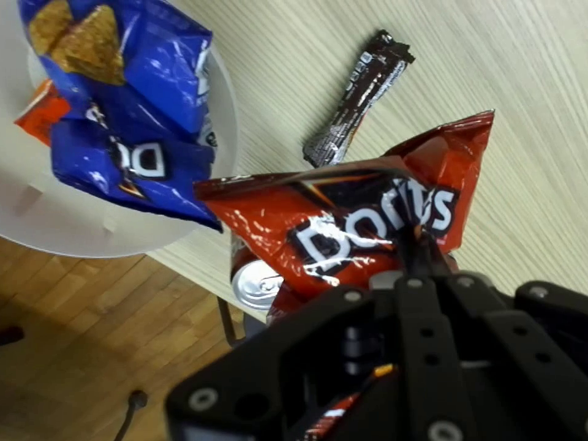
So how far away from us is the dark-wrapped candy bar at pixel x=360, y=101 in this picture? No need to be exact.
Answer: 36 centimeters
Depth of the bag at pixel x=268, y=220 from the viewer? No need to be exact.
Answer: 16 centimeters
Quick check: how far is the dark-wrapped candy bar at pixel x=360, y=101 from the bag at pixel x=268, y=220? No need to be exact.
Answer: 23 centimeters
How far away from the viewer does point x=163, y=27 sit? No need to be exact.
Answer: 24 centimeters
